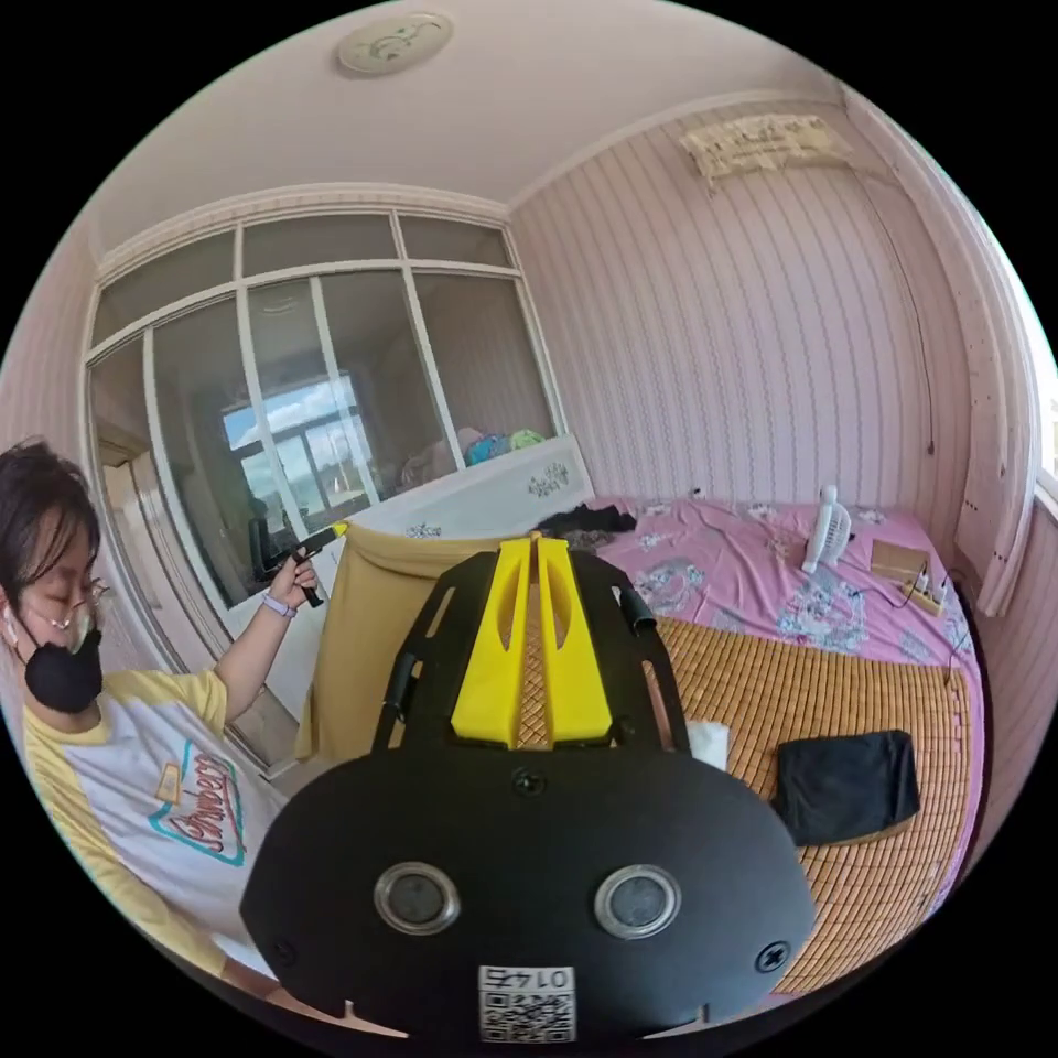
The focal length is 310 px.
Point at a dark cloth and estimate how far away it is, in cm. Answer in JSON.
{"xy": [582, 519], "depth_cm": 196.5}
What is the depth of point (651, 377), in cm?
180.2
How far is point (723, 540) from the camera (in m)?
1.40
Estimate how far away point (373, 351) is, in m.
1.47
